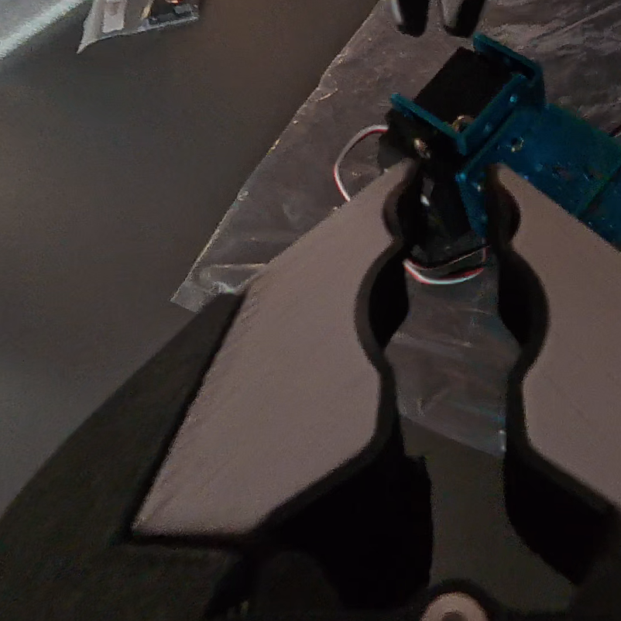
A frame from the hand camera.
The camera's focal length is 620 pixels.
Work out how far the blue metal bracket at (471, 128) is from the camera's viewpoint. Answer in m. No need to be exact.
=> Approx. 0.13 m.
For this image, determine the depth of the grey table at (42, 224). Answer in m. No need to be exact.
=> Approx. 0.27 m.
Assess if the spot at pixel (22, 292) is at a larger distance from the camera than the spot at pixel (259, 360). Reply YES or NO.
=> YES.
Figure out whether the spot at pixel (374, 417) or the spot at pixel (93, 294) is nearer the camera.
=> The spot at pixel (374, 417).
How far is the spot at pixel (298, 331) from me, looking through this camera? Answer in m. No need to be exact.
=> Approx. 0.09 m.
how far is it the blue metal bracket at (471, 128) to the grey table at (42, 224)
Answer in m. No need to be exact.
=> Approx. 0.19 m.
